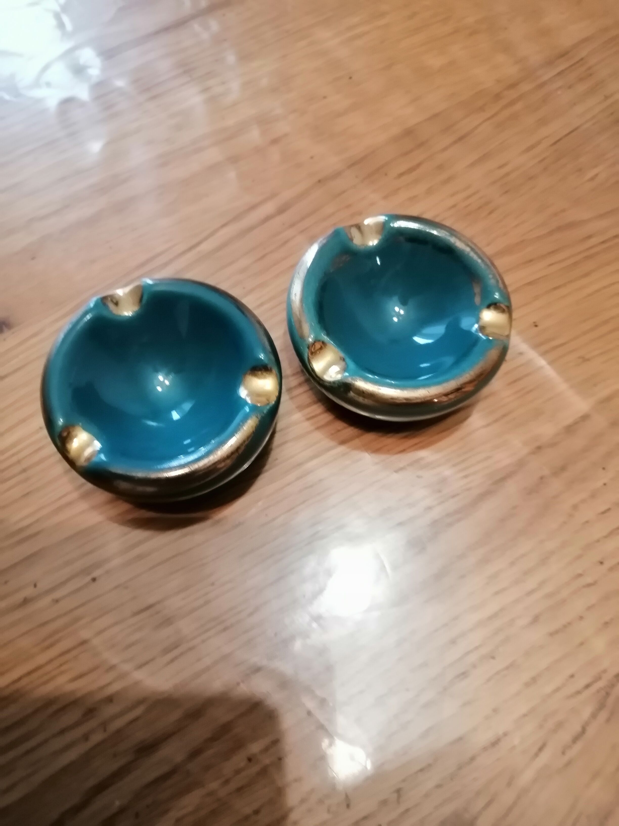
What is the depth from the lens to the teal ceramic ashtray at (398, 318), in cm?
25.6
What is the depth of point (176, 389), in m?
0.224
